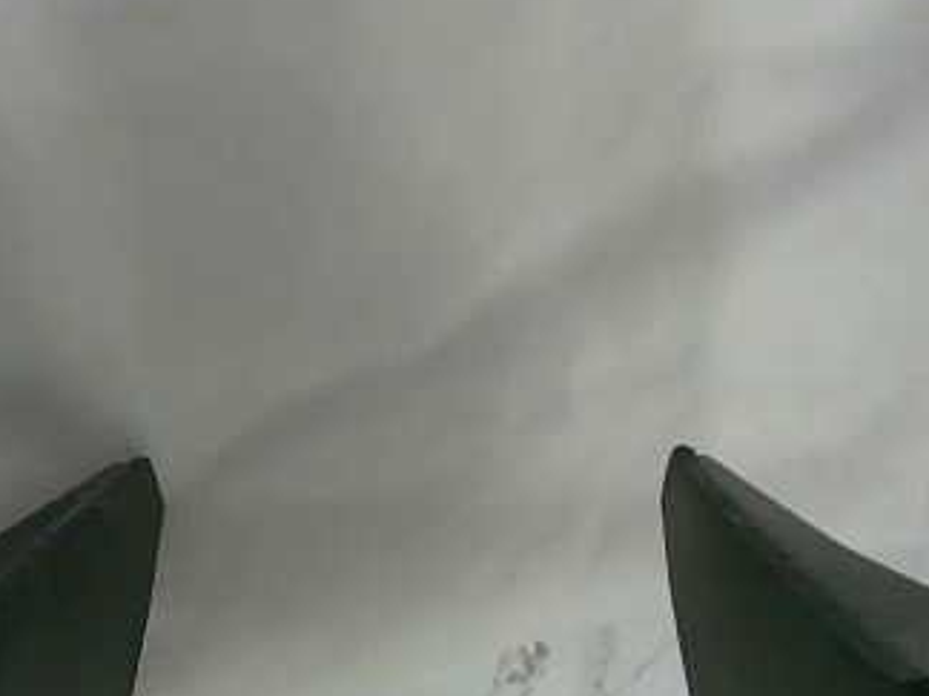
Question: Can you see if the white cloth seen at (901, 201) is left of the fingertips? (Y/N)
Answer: N

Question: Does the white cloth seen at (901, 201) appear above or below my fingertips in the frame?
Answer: above

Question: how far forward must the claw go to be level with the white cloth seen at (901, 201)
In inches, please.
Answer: 2.4in

